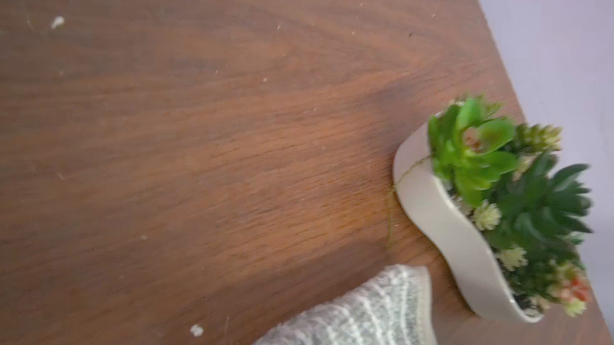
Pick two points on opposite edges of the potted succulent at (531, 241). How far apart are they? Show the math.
Actual size ≈ 14.2 cm
Edges: (443, 111), (580, 313)
Size in the image = √((580 − 443)² + (313 − 111)²) = 244 px
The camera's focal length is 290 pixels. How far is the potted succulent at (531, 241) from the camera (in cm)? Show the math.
Distance from the camera = focal length × actual size / size in the image = 290 × 14.2 / 244 = 16.9 cm
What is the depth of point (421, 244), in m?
0.22
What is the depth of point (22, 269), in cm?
10.2
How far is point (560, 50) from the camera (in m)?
0.42
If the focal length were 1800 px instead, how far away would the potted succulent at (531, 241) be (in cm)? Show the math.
Distance from the camera = focal length × actual size / size in the image = 1800 × 14.2 / 244 = 104.8 cm
